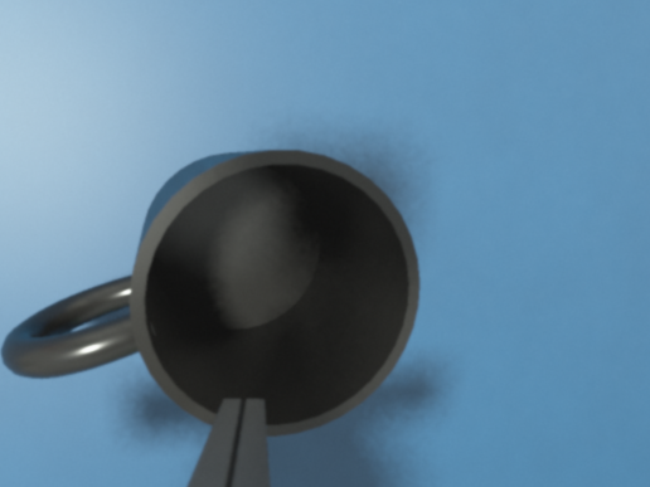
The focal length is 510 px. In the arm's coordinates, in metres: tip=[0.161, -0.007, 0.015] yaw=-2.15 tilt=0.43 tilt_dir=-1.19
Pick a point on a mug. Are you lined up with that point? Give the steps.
Mug: pixel (248, 292)
Going straight down, the gripper lands at: (206, 301)
Error right in the image ≈ 0.016 m
Error up in the image ≈ 0.002 m
Image right, in the arm's axes = (cos(yaw), sin(yaw)) = (cos(-2.15), sin(-2.15)) = (-0.547, -0.837)
Image up, in the arm's axes = (-sin(yaw), cos(yaw)) = (0.837, -0.547)
Move = error right × image right + error up × image up = 0.016 × (-0.547, -0.837) + 0.002 × (0.837, -0.547) = (-0.007, -0.014) m
New position = tip + move = (0.161, -0.007) + (-0.007, -0.014) = (0.154, -0.021) m
Length of the move = √((-0.007)² + (-0.014)²) = 0.016 m
Lined up (within 0.02 m)? 0.016 < 0.02, so yes
